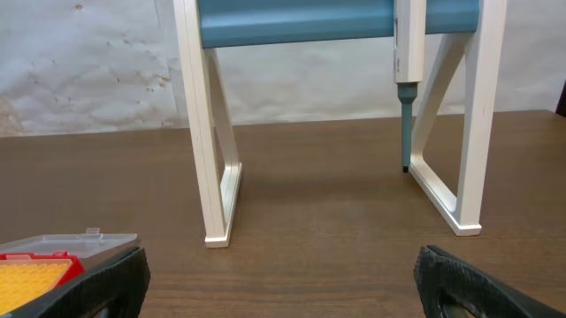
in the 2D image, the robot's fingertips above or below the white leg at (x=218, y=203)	Below
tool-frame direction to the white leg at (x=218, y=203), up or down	Down
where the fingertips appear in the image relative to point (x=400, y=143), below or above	Below
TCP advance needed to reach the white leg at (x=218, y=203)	18.0 cm
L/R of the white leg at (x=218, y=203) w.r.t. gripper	Left
